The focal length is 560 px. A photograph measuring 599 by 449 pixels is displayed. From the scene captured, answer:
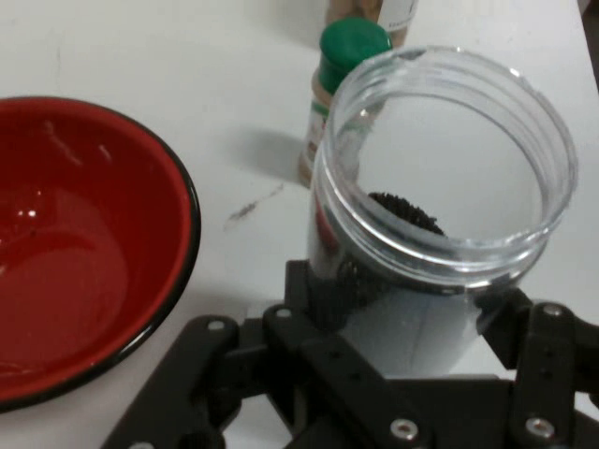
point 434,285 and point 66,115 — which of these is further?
point 66,115

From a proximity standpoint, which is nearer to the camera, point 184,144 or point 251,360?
point 251,360

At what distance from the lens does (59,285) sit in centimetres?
29.0

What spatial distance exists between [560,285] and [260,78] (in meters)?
0.23

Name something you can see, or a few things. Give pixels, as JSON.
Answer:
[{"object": "dark granules", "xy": [407, 213]}]

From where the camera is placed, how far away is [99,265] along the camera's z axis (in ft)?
0.97

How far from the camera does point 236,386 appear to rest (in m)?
0.14

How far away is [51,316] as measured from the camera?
281mm

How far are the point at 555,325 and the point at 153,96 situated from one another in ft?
1.01

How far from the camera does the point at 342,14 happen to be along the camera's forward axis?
0.40m

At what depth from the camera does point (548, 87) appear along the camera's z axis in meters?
0.42

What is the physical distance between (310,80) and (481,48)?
144 millimetres

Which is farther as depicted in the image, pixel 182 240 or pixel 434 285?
pixel 182 240

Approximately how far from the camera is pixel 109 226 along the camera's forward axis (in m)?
0.30

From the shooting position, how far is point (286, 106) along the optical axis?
1.264 feet

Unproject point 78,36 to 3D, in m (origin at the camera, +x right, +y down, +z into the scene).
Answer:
(-0.155, -0.132, 0.400)

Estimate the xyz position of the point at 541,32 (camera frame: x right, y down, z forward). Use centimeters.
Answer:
(19.5, -15.5, 46.3)
